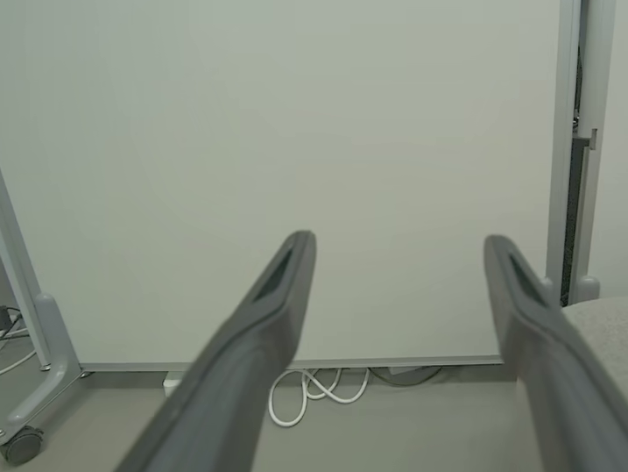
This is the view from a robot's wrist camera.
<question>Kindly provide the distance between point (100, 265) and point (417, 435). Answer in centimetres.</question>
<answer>~67.6 cm</answer>
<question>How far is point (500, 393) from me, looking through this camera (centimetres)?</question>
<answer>Point (500, 393) sits about 81.3 cm away.</answer>
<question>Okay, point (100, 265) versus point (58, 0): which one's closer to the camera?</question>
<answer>I'd say point (58, 0).</answer>
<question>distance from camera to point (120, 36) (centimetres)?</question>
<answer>Around 73.3 cm.</answer>
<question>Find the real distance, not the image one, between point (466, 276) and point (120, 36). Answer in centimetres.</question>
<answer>That's roughly 69.5 cm.</answer>
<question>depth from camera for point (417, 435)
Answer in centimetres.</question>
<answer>The depth is 76.2 cm.</answer>
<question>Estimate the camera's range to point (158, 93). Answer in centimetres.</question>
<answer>Roughly 75.3 cm.</answer>
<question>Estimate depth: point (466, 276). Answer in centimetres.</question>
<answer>That's 74.9 cm.</answer>
